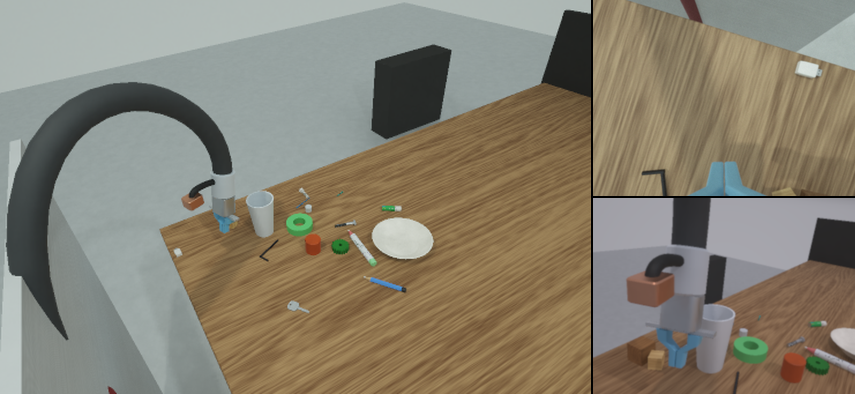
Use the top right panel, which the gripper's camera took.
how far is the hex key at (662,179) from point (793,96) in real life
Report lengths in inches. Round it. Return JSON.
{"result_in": 7}

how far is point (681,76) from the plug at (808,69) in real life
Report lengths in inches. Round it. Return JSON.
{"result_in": 6}

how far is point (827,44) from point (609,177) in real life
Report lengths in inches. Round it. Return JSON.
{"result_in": 48}

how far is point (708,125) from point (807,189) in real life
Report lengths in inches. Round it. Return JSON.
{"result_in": 6}

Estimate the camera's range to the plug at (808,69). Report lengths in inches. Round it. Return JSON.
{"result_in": 7}

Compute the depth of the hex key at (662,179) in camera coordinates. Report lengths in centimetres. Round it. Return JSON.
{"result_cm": 18}

